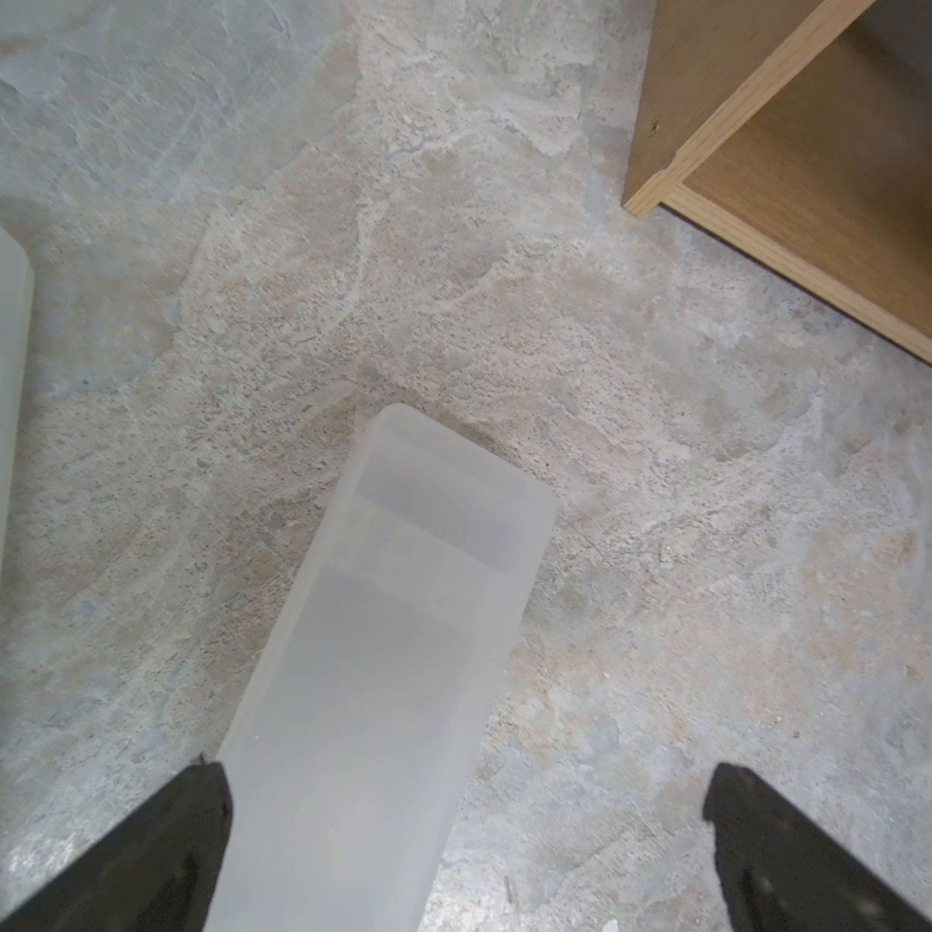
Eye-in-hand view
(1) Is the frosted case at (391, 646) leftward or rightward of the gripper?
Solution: Left!
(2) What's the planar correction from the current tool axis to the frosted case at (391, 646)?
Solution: It's 2 cm to the left and 2 cm down.
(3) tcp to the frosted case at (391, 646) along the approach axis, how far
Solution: About 5 cm, forward only.
